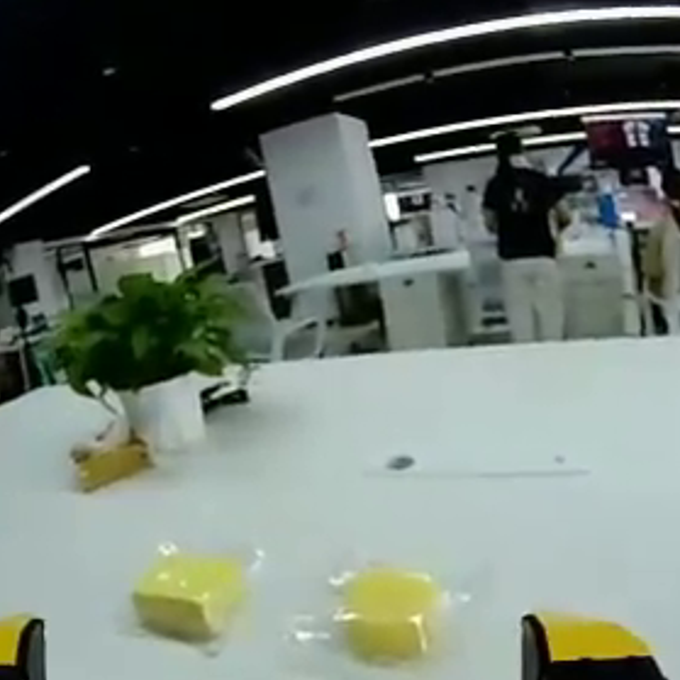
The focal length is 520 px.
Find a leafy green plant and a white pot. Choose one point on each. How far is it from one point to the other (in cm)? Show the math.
Leafy green plant: at (152, 332), depth ≈ 83.3 cm
White pot: at (164, 413), depth ≈ 89.3 cm
Difference across the image ≈ 13.6 cm
Depth difference = 89.3 - 83.3 = 6.0 cm
Distance = √(difference across the image² + depth difference²) = √(13.6² + 6.0²) = 14.9 cm
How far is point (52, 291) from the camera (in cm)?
569.9
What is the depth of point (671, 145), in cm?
230.6
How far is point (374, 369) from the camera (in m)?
1.154
